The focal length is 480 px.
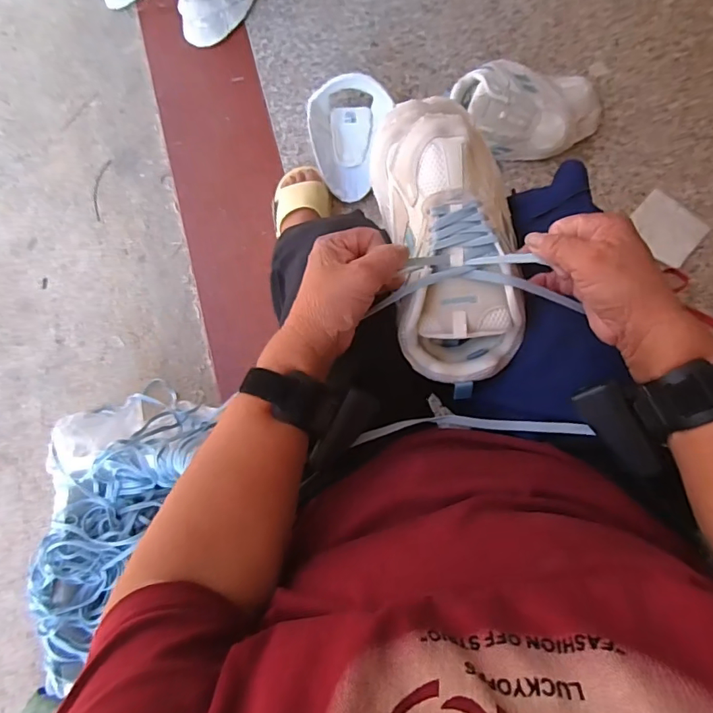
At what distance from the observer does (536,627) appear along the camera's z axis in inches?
8.83

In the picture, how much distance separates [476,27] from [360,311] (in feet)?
2.877

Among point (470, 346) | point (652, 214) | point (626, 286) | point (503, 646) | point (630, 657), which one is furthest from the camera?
point (652, 214)

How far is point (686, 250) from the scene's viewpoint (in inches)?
33.03

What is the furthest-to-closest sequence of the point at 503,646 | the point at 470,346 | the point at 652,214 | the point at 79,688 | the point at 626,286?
the point at 652,214, the point at 470,346, the point at 626,286, the point at 79,688, the point at 503,646

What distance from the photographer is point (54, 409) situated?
0.978 meters

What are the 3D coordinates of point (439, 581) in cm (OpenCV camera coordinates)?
(4.4, 12.0, 25.7)

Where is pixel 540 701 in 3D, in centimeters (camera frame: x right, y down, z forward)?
(7.4, 13.9, 19.5)

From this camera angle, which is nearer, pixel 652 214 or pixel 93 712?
pixel 93 712

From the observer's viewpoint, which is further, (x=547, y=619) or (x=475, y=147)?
(x=475, y=147)

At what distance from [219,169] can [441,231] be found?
690 millimetres

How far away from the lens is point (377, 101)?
871mm

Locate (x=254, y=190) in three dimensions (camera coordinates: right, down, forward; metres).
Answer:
(-0.196, -0.321, 0.933)

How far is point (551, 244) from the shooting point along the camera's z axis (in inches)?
13.51

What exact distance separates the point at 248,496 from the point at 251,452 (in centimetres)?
2.8

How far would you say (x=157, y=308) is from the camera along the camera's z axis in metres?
0.932

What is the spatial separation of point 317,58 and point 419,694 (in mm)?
1060

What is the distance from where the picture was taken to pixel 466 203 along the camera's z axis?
16.05 inches

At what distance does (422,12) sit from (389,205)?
76.0 centimetres

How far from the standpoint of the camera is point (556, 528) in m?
0.285

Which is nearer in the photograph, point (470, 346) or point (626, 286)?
point (626, 286)

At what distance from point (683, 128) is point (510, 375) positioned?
77.9 centimetres

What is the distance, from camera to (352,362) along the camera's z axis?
15.88 inches
